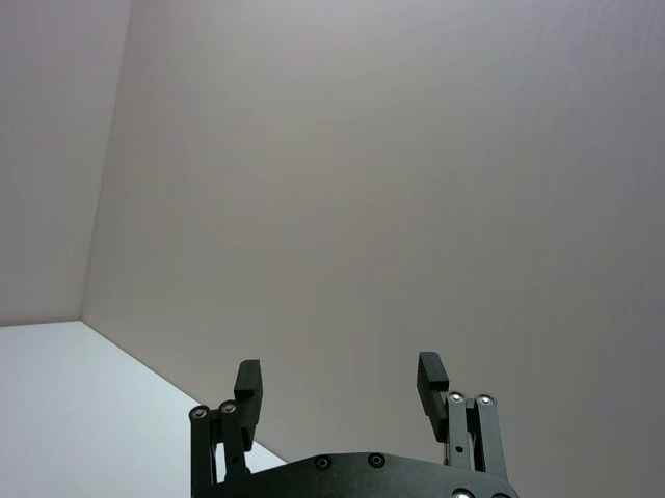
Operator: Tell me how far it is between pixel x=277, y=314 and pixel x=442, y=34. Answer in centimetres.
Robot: 37.2 cm
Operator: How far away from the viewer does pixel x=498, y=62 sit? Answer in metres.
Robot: 0.386 m
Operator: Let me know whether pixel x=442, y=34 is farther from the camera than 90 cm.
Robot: nope
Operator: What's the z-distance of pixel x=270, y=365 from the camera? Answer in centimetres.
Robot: 52.9 cm
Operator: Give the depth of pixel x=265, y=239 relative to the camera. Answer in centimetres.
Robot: 54.3 cm
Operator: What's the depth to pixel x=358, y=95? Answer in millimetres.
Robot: 470 mm
